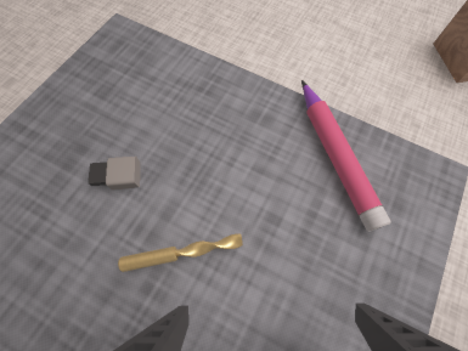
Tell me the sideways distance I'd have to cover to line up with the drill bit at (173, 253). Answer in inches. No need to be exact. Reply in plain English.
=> The off-center distance of the drill bit at (173, 253) from the gripper centerline is 2 inches to the left.
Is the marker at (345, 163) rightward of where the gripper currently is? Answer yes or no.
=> yes
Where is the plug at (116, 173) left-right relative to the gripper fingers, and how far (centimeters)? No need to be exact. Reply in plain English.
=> To line the gripper up with the plug at (116, 173), it needs to move 10 centimeters to the left.
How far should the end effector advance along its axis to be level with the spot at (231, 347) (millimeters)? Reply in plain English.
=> Looking down the gripper's axis, the fingertips are behind the spot at (231, 347) by 24 millimeters.
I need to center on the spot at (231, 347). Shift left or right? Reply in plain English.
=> Relative to my fingers, the spot at (231, 347) is on my left.
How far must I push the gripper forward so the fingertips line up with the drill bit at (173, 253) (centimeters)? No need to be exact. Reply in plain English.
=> To be level with the drill bit at (173, 253), the gripper must still advance 4 centimeters.
